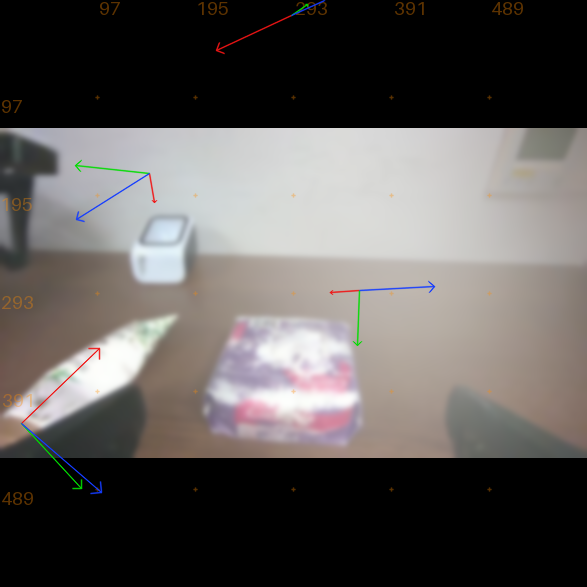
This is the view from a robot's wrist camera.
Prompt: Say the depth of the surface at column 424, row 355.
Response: ~36.7 centimeters

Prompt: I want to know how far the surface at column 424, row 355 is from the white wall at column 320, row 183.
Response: ~35.7 centimeters

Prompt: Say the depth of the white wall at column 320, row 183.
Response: ~55.7 centimeters

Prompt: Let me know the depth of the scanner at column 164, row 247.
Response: ~49.8 centimeters

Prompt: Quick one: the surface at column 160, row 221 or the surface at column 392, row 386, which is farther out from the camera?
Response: the surface at column 160, row 221

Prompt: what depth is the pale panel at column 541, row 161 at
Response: ~50.8 centimeters

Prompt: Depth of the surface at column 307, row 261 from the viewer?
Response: ~61.4 centimeters

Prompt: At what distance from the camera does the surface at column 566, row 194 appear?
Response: ~54.2 centimeters

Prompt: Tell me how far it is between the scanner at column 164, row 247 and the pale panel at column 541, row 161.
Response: ~66.1 centimeters

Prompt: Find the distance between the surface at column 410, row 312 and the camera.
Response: ~45.2 centimeters

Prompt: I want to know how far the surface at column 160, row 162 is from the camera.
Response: ~55.3 centimeters

